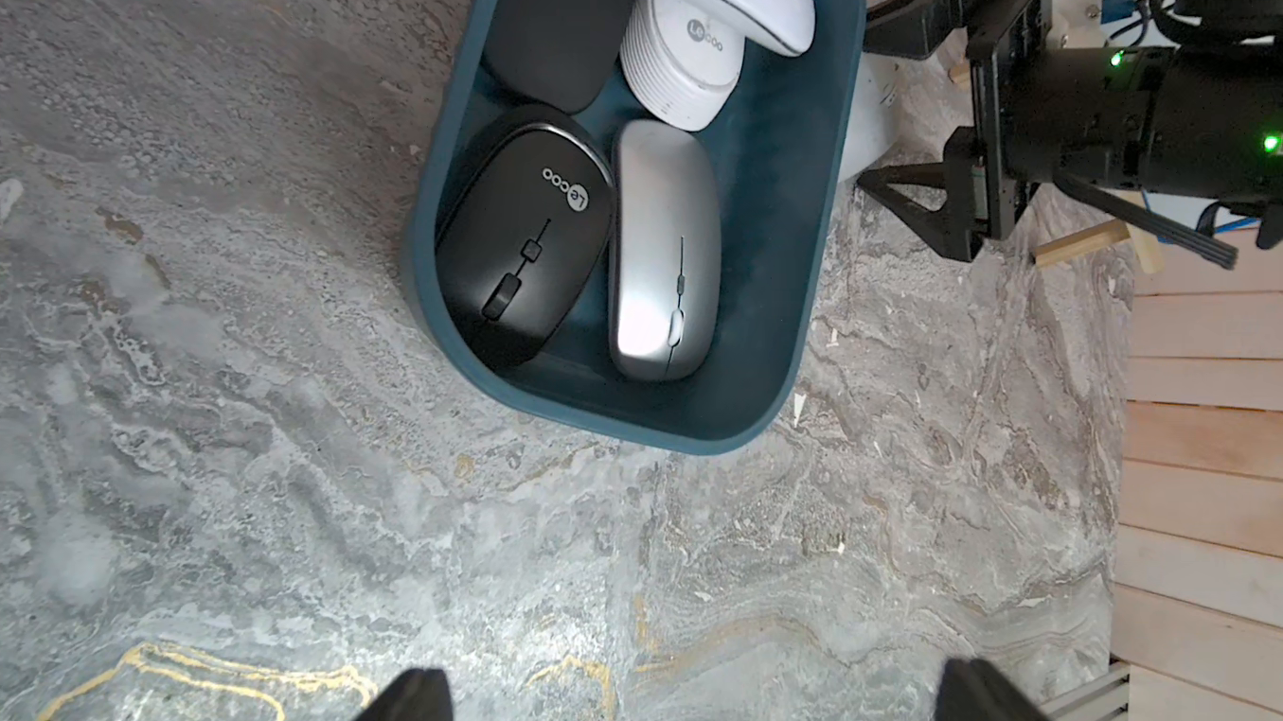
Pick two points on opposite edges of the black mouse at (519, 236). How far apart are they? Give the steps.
Actual size ≈ 5.4 cm
Endpoints: (456, 204), (591, 273)
Size in the image = √((591 − 456)² + (273 − 204)²) = 152 px
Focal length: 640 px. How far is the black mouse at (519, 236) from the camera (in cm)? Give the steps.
Distance from the camera = focal length × actual size ÷ size in the image = 640 × 5.4 ÷ 152 = 22.7 cm
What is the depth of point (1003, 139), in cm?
28.0
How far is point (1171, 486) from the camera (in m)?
0.71
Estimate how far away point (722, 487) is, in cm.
33.1
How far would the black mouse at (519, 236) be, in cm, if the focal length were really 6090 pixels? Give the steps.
Distance from the camera = focal length × actual size ÷ size in the image = 6090 × 5.4 ÷ 152 = 216.4 cm
